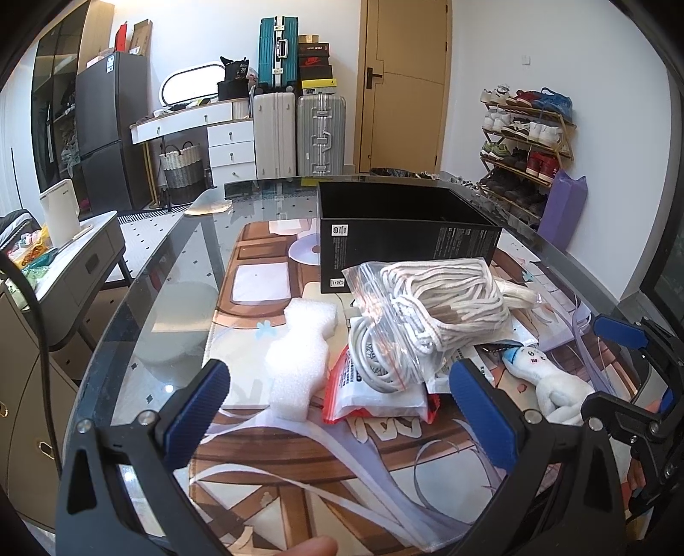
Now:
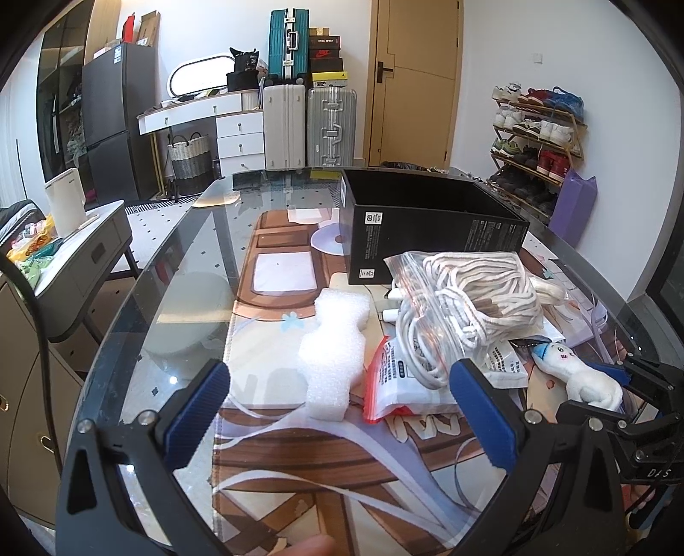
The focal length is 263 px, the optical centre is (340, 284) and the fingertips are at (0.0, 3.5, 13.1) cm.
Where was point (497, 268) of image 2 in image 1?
[459, 275]
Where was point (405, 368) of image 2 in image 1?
[359, 372]
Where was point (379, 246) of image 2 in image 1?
[347, 257]
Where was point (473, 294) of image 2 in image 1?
[431, 302]
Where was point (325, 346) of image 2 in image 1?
[290, 352]
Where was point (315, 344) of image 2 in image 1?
[281, 350]
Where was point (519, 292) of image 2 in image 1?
[484, 297]
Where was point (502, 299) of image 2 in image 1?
[463, 305]
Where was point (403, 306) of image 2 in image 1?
[363, 314]
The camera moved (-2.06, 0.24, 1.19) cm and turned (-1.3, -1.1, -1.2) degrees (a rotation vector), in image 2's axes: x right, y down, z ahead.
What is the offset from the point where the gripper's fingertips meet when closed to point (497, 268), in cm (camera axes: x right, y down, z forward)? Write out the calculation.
In image 1: (459, 275)
Lens distortion: too large to triangulate
Estimated depth ≈ 15.4 cm
Right of the camera ≈ 10.6 cm
Down from the camera ≈ -1.1 cm
From the fingertips = (right, down, depth) - fingertips = (10.6, -1.1, 15.4) - (0.0, 3.5, 13.1) = (10.6, -4.6, 2.3) cm
Would the fingertips close on that exact spot? no
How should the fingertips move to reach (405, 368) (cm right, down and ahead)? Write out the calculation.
In image 1: (359, 372)
Lens distortion: small
Corrected for the turn = (359, 372) rotated by (1.3, 1.1, 1.2) degrees = (362, 366)
Shift in x = 362 - 405 = -43 px
Pixels from centre = 362 - 340 = 22 px
Depth = (focal length * move right - pixels from centre * move ahead) / shift = (263 * (-2.06) - 22 * 1.19) / (-43) = (-541.78 - 26.18) / (-43) = -567.96 / (-43) = 13.2 cm
Right of the camera ≈ 3.4 cm
Down from the camera ≈ 4.5 cm
From the fingertips = (right, down, depth) - fingertips = (3.4, 4.5, 13.2) - (0.0, 3.5, 13.1) = (3.4, 1.0, 0.1) cm
Would the fingertips close on that exact spot? maybe
